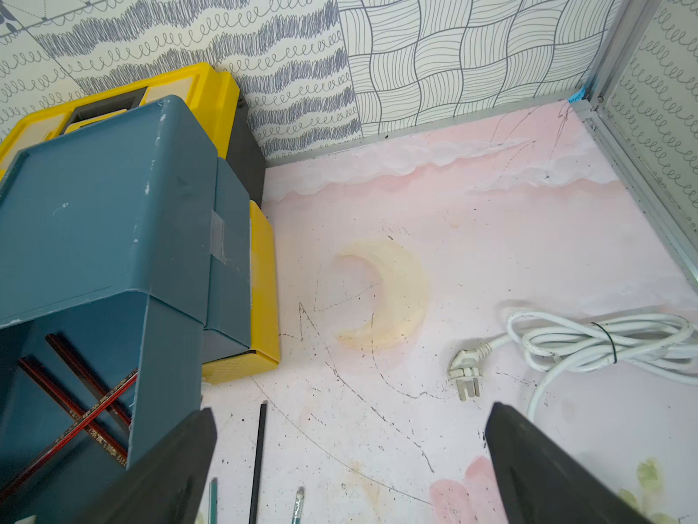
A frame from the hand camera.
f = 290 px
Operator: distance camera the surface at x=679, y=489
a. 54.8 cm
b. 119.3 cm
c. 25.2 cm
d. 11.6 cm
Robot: c
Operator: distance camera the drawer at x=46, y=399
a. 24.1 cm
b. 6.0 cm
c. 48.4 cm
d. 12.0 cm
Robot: a
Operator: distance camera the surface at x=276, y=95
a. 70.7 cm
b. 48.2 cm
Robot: b
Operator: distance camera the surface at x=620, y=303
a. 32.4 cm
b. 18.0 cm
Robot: a
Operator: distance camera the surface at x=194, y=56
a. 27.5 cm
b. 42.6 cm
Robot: b
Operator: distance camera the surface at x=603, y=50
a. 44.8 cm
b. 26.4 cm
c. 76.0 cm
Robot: a
